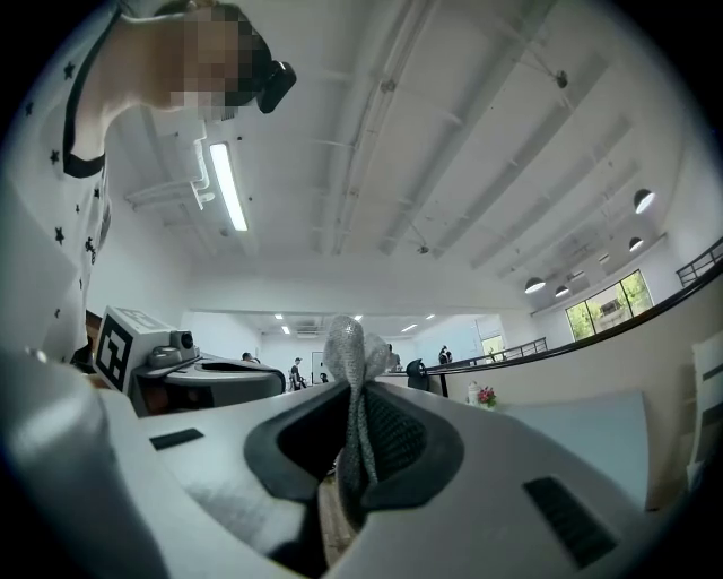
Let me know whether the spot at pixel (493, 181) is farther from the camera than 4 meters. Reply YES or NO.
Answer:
NO.
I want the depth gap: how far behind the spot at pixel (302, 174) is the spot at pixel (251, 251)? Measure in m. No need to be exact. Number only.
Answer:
0.9
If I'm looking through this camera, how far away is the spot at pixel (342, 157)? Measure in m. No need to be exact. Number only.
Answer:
1.7
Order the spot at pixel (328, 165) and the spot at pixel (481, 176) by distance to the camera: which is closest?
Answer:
spot at pixel (328, 165)
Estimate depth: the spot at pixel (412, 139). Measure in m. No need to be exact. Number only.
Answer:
1.8
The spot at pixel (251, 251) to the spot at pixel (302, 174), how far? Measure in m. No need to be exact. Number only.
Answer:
1.8
